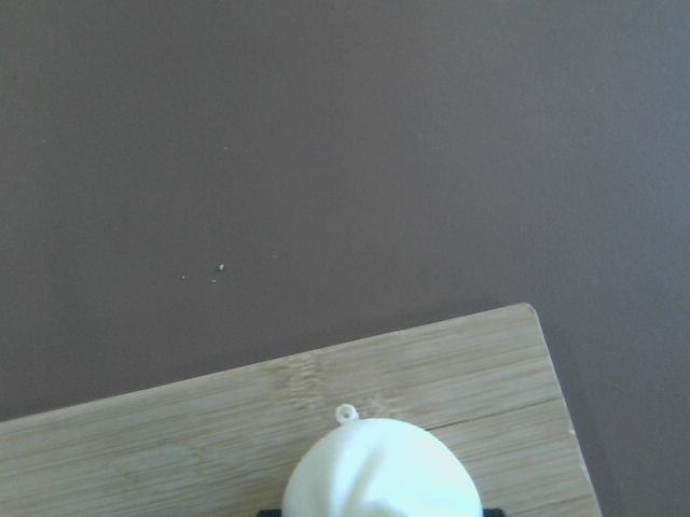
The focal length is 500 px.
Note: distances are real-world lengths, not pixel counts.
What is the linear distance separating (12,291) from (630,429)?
0.241 meters

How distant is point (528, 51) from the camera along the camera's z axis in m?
0.224

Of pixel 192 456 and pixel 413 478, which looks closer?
pixel 413 478

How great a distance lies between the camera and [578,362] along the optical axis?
189mm

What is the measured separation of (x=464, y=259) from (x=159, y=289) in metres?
0.121

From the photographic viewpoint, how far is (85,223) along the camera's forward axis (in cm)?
20.5

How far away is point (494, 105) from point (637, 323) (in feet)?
0.349

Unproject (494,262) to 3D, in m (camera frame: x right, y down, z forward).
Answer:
(0.059, 0.000, 0.199)

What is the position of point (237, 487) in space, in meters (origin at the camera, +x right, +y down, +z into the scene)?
(-0.035, 0.073, 0.161)

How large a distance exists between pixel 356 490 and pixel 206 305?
0.314 ft

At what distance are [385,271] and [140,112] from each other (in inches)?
5.00

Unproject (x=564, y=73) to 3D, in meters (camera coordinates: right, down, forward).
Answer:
(0.097, -0.083, 0.221)

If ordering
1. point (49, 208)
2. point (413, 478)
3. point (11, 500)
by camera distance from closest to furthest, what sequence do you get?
point (413, 478) < point (11, 500) < point (49, 208)

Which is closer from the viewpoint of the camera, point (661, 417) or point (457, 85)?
point (661, 417)

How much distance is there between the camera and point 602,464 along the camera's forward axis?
17.9 centimetres

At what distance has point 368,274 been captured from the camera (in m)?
0.198

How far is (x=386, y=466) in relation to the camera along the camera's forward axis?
136 mm

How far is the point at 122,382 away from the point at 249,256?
2.63 inches

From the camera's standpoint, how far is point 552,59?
223mm

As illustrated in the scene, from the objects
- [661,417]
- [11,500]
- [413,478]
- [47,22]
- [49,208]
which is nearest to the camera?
[413,478]

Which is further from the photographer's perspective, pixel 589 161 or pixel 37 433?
pixel 589 161

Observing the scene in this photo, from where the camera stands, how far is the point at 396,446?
0.140 meters

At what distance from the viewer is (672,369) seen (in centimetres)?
18.8
